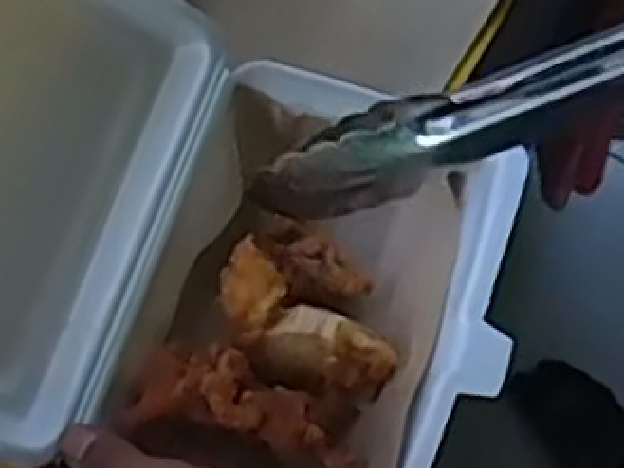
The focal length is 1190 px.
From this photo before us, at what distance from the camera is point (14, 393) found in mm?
454

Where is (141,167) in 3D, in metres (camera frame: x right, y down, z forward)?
(-0.070, -0.027, 0.484)

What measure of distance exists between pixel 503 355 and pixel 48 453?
17.7 centimetres

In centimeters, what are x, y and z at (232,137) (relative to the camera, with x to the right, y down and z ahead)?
(-3.3, -4.0, 49.5)

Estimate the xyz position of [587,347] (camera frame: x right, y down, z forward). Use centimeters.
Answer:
(30.4, 12.5, 132.8)

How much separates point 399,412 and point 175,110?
15.2 cm

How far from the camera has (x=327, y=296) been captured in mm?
485

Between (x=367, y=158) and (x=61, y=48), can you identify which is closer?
(x=367, y=158)

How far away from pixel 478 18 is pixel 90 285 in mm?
216

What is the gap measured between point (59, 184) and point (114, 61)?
2.14 inches

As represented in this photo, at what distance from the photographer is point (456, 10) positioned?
1.781 feet

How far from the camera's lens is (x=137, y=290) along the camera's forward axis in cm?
48.0

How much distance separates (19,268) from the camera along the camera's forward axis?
1.522ft

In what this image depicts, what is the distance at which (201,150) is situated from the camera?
1.610 feet

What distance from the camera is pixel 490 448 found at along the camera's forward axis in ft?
4.255

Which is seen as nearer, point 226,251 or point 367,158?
point 367,158

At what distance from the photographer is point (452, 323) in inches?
18.32

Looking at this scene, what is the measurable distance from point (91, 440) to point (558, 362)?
3.097 ft

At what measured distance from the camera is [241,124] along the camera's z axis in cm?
50.9

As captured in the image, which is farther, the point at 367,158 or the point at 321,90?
the point at 321,90

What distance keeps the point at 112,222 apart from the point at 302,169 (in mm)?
101
